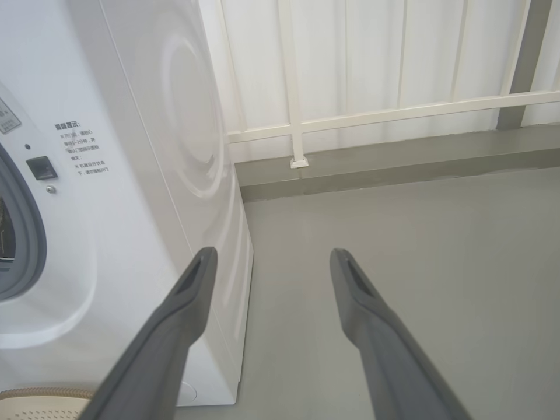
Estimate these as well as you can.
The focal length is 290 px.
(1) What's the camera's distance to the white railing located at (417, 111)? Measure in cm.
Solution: around 112.2 centimetres
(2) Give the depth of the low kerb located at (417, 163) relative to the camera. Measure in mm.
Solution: around 1094 millimetres
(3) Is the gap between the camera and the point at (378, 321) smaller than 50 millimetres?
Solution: nope
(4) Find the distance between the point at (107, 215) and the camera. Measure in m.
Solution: around 0.269 metres
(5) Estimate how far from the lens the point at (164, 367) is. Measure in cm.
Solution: around 6.0 centimetres
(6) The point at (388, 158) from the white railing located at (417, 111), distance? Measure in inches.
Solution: around 7.7 inches
